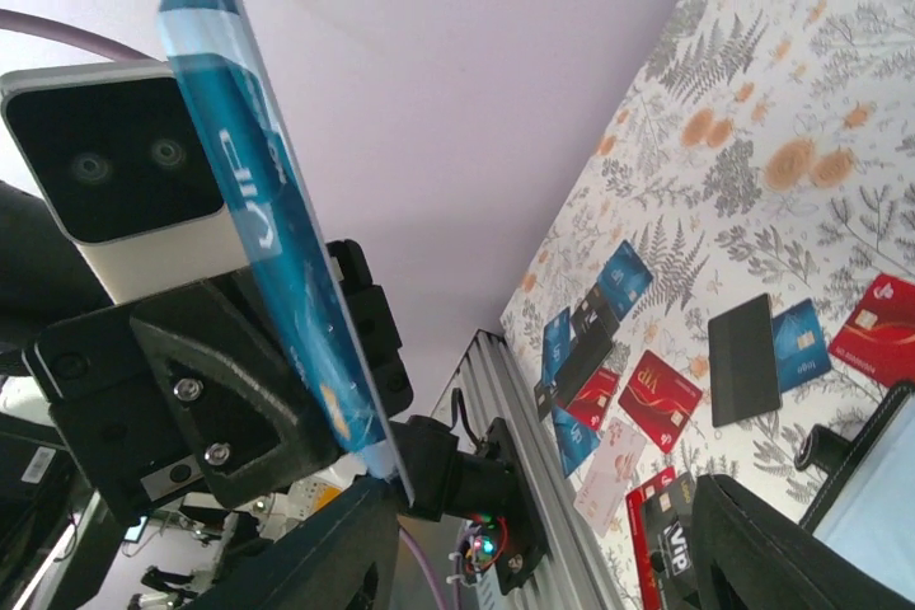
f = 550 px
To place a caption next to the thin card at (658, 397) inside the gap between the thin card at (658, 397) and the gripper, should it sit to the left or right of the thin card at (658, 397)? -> Left
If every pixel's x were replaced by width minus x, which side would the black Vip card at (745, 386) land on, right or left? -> Left
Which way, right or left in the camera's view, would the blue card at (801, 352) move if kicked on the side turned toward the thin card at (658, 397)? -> Right
